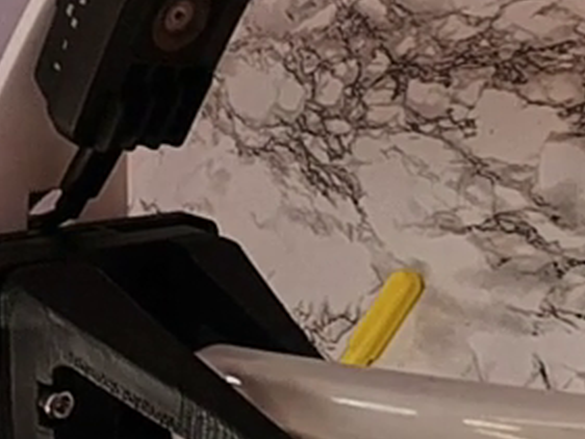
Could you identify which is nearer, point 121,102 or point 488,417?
point 488,417

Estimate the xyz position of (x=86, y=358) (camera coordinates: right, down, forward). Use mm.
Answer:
(-40, 26, 134)

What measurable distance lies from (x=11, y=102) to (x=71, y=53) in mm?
23

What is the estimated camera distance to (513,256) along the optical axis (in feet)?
1.185

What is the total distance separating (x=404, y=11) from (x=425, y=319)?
21.3cm

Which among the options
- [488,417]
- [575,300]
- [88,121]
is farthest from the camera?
[575,300]

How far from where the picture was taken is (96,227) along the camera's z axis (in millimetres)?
179

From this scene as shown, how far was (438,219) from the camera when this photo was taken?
0.405 metres

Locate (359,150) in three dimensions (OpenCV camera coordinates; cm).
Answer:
(4.3, -4.5, 46.8)

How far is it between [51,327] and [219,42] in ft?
0.236

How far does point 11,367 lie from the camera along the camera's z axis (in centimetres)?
14.2

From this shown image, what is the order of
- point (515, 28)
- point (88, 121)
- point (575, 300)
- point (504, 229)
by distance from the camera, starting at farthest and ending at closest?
point (515, 28)
point (504, 229)
point (575, 300)
point (88, 121)

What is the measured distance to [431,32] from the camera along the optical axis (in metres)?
0.446

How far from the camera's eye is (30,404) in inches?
5.55

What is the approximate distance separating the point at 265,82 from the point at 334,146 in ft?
0.375

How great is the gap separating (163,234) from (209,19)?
54mm

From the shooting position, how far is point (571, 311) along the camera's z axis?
328 millimetres

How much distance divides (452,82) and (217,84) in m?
0.261

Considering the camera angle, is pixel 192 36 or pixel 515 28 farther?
pixel 515 28

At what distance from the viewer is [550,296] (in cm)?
33.8

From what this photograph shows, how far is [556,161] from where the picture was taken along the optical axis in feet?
1.165

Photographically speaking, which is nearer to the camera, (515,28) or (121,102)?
(121,102)

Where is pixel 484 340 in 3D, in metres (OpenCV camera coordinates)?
(0.099, 0.063, 0.361)
